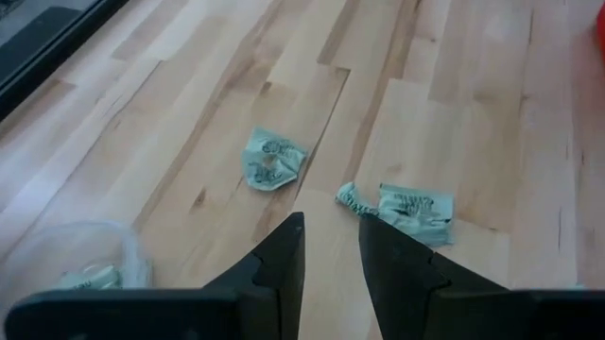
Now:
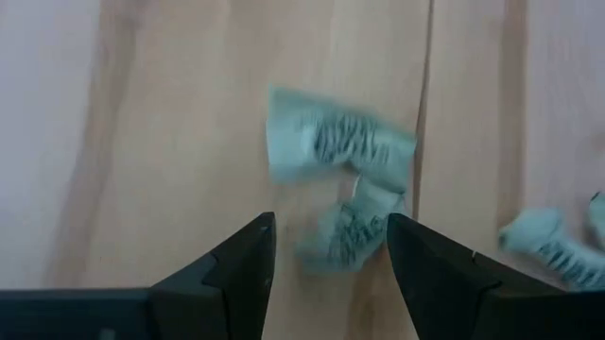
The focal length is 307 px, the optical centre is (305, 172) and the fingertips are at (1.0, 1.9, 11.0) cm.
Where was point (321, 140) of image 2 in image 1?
[266, 146]
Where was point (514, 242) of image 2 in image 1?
[338, 194]
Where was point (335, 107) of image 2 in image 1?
[278, 138]
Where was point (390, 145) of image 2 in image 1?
[294, 153]
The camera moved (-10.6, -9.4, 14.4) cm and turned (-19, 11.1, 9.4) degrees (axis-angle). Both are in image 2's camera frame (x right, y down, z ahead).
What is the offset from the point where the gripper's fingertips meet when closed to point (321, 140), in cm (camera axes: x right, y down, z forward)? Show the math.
Match in image 1: (266, 146)
Lens distortion: small
Corrected for the turn = (266, 146) rotated by (19, -11.1, -9.4) degrees = (183, 46)
Disparity in x = 183 - 321 = -138 px
Pixels from centre = 183 - 305 = -122 px
Depth = (focal length * move right - pixels from centre * move ahead) / disparity = (307 * (-10.6) - (-122) * 14.4) / (-138) = (-3254.2 - (-1756.8)) / (-138) = -1497.4 / (-138) = 10.9 cm
Right of the camera = (x - centre x) * depth / focal length = (321 - 305) * 10.9 / 307 = 0.6 cm
Down from the camera = (y - centre y) * depth / focal length = (140 - 172) * 10.9 / 307 = -1.1 cm
From the fingertips = (right, down, depth) - fingertips = (0.6, -1.1, 10.9) - (1.0, 1.9, 11.0) = (-0.4, -3.0, -0.1) cm
Between the fingers? no
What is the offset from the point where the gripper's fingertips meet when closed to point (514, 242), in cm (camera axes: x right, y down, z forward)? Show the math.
Match in image 1: (338, 194)
Lens distortion: small
Corrected for the turn = (338, 194) rotated by (19, -11.1, -9.4) degrees = (273, 90)
Disparity in x = 273 - 514 = -241 px
Pixels from centre = 273 - 305 = -32 px
Depth = (focal length * move right - pixels from centre * move ahead) / disparity = (307 * (-10.6) - (-32) * 14.4) / (-241) = (-3254.2 - (-460.8)) / (-241) = -2793.4 / (-241) = 11.6 cm
Right of the camera = (x - centre x) * depth / focal length = (514 - 305) * 11.6 / 307 = 7.9 cm
Down from the camera = (y - centre y) * depth / focal length = (242 - 172) * 11.6 / 307 = 2.6 cm
From the fingertips = (right, down, depth) - fingertips = (7.9, 2.6, 11.6) - (1.0, 1.9, 11.0) = (6.9, 0.7, 0.6) cm
Between the fingers? no
